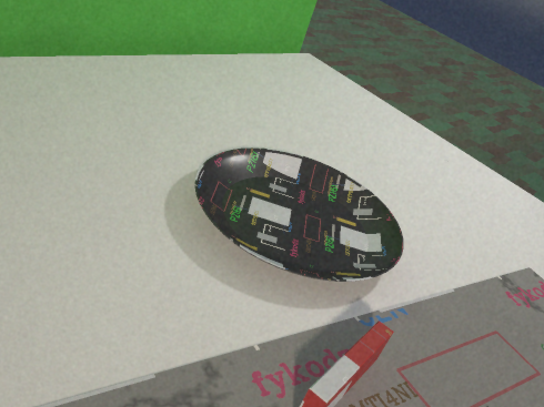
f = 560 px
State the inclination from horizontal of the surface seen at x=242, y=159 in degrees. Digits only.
33

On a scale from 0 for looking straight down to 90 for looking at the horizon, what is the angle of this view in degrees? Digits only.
59

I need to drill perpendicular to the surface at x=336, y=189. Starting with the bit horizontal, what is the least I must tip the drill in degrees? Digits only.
63

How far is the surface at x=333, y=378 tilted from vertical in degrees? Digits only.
90

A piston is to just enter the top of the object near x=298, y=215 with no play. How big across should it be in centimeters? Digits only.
19

